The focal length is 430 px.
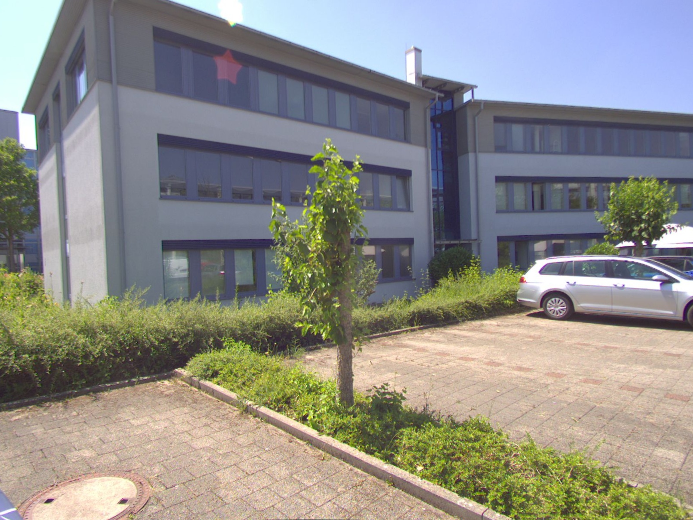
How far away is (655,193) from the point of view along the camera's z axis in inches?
442

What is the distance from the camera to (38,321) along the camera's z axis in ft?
15.9

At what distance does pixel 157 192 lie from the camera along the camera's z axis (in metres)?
12.8

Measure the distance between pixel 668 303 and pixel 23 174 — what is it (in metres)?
40.4

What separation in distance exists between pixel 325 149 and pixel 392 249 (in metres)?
17.0

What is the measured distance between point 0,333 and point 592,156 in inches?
1149

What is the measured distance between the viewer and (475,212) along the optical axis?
934 inches

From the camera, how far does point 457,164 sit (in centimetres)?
2447

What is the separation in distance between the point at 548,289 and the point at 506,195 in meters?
15.3

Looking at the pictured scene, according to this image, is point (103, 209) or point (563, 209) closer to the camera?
point (103, 209)

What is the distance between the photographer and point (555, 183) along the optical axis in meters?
25.8

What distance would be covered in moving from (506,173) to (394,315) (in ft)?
40.1

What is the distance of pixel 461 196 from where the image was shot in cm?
2439

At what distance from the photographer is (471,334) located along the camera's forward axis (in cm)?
840

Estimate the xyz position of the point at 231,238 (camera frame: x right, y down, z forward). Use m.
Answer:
(-3.94, -0.70, 14.48)

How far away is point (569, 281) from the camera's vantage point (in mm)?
10227

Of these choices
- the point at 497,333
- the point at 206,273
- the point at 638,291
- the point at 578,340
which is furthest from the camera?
the point at 206,273

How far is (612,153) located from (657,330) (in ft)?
72.5

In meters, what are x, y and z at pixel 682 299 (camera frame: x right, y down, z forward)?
(6.46, 0.74, 8.86)

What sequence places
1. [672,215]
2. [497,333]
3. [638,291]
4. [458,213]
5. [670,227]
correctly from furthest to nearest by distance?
[458,213] > [670,227] > [672,215] > [638,291] > [497,333]

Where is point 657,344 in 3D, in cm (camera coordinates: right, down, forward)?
(504, 133, 745)

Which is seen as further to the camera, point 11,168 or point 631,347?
point 11,168

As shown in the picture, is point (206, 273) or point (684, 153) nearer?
point (206, 273)
